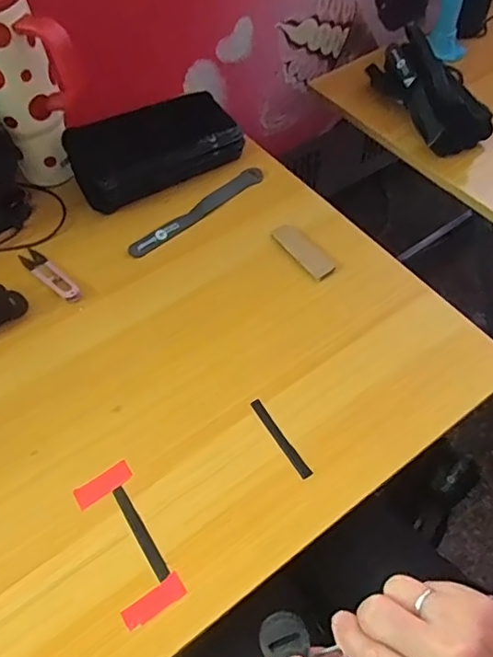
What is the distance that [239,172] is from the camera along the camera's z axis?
662mm

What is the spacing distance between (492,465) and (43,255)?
88.4 cm

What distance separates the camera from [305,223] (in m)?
0.595

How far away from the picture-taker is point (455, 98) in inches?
26.74

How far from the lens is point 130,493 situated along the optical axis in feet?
1.445

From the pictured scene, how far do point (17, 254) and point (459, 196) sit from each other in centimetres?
56.6

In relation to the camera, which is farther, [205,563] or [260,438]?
[260,438]

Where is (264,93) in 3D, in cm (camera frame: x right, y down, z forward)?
(3.1, -39.1, 86.3)

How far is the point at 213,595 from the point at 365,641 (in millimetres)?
159

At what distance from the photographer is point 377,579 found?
0.473 meters

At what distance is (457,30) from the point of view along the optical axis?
0.828 m

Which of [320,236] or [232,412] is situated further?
[320,236]

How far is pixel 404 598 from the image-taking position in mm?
296

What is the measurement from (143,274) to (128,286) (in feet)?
0.071

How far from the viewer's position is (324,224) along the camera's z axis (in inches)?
23.36

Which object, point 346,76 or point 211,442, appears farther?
point 346,76

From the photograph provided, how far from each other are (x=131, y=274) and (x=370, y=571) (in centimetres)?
38.4

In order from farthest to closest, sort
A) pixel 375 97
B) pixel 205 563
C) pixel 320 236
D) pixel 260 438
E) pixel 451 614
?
1. pixel 375 97
2. pixel 320 236
3. pixel 260 438
4. pixel 205 563
5. pixel 451 614

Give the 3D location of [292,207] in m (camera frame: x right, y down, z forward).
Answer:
(0.054, -0.142, 0.609)

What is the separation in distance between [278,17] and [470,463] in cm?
82.8

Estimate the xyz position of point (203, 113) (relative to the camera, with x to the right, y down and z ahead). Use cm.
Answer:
(-5.5, -27.3, 66.0)

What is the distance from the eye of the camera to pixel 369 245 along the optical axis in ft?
1.896

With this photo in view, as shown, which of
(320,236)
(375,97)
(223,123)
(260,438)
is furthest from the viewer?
(375,97)
